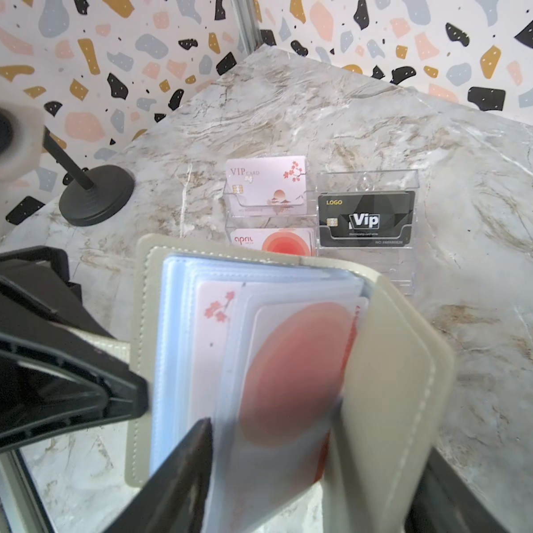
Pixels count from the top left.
Operator: Which way does the pink card at (268, 185) need to move relative to the camera to reach the blossom card at (208, 324), farther or closer?
Robot: Closer.
Operator: Which direction, right or left, gets the blossom card at (208, 324) over to the black card at (364, 221)?
Robot: Right.
Operator: In the image, to move the blossom card at (208, 324) to the pink card at (268, 185), is the direction down or up?
Robot: Up.
